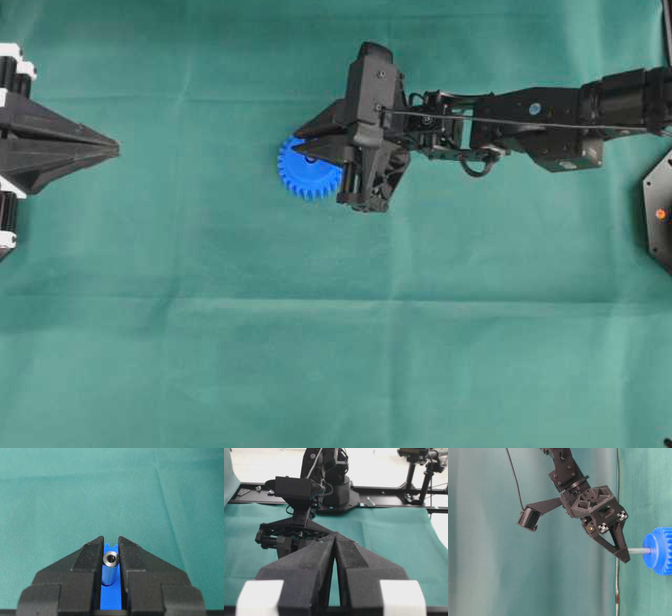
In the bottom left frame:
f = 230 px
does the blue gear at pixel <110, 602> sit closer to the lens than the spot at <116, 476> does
yes

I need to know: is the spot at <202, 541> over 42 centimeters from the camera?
no

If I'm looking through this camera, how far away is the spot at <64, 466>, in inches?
12.2 inches.

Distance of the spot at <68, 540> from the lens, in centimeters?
Roughly 26.1 centimeters.

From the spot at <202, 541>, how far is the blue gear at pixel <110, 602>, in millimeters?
I get 137 millimeters.

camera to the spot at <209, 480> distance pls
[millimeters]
Roughly 301 millimeters.

